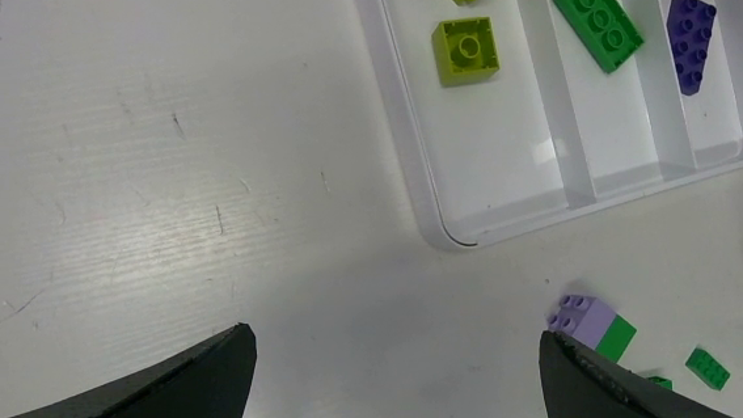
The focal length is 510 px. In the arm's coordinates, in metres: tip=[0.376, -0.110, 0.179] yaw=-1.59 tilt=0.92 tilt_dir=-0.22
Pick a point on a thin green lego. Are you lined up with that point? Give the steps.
Thin green lego: pixel (589, 4)
Spot straight below the gripper: (337, 309)
Error right in the picture ≈ 0.162 m
Error up in the picture ≈ 0.205 m
Picture right, in the arm's axes = (cos(yaw), sin(yaw)) = (cos(-1.59), sin(-1.59)) = (-0.019, -1.000)
Picture up, in the arm's axes = (-sin(yaw), cos(yaw)) = (1.000, -0.019)
Move = error right × picture right + error up × picture up = 0.162 × (-0.019, -1.000) + 0.205 × (1.000, -0.019) = (0.202, -0.166) m
New position = tip + move = (0.376, -0.110) + (0.202, -0.166) = (0.578, -0.276) m
Distance to move = √(0.202² + (-0.166)²) = 0.261 m
Lined up (within 0.02 m)? 0.261 ≥ 0.02, so no
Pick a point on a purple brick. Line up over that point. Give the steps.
Purple brick: pixel (585, 319)
Spot straight below the gripper: (337, 309)
Error right in the picture ≈ 0.154 m
Error up in the picture ≈ -0.004 m
Picture right, in the arm's axes = (cos(yaw), sin(yaw)) = (cos(-1.59), sin(-1.59)) = (-0.019, -1.000)
Picture up, in the arm's axes = (-sin(yaw), cos(yaw)) = (1.000, -0.019)
Move = error right × picture right + error up × picture up = 0.154 × (-0.019, -1.000) + (-0.004) × (1.000, -0.019) = (-0.007, -0.154) m
New position = tip + move = (0.376, -0.110) + (-0.007, -0.154) = (0.369, -0.264) m
Distance to move = √((-0.007)² + (-0.154)²) = 0.154 m
Lined up before moving (within 0.02 m)? 0.154 ≥ 0.02, so no
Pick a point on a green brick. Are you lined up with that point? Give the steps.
Green brick: pixel (701, 362)
Spot straight below the gripper: (337, 309)
Error right in the picture ≈ 0.272 m
Error up in the picture ≈ -0.039 m
Picture right, in the arm's axes = (cos(yaw), sin(yaw)) = (cos(-1.59), sin(-1.59)) = (-0.019, -1.000)
Picture up, in the arm's axes = (-sin(yaw), cos(yaw)) = (1.000, -0.019)
Move = error right × picture right + error up × picture up = 0.272 × (-0.019, -1.000) + (-0.039) × (1.000, -0.019) = (-0.044, -0.271) m
New position = tip + move = (0.376, -0.110) + (-0.044, -0.271) = (0.332, -0.381) m
Distance to move = √((-0.044)² + (-0.271)²) = 0.275 m
Lined up (within 0.02 m)? 0.275 ≥ 0.02, so no
